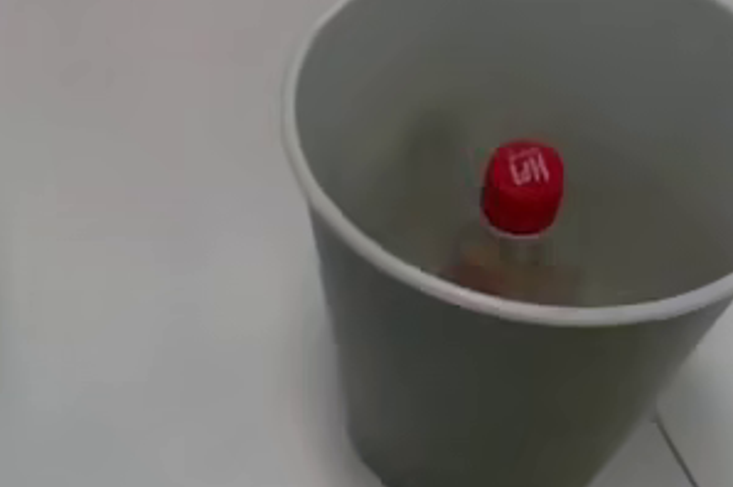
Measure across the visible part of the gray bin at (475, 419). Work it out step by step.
Physical size ~ 19.6 cm
Opposite edges: (311, 37), (686, 355)
Apparent size = sqrt((686 - 311)**2 + (355 - 37)**2) = 492 px
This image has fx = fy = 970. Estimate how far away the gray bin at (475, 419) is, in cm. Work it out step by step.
Depth = focal length * physical size / apparent size = 970 * 19.6 / 492 = 38.6 cm
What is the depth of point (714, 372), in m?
0.569
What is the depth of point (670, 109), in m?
0.441
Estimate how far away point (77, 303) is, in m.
0.607
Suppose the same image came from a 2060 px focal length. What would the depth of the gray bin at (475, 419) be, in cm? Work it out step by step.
Depth = focal length * physical size / apparent size = 2060 * 19.6 / 492 = 82.1 cm
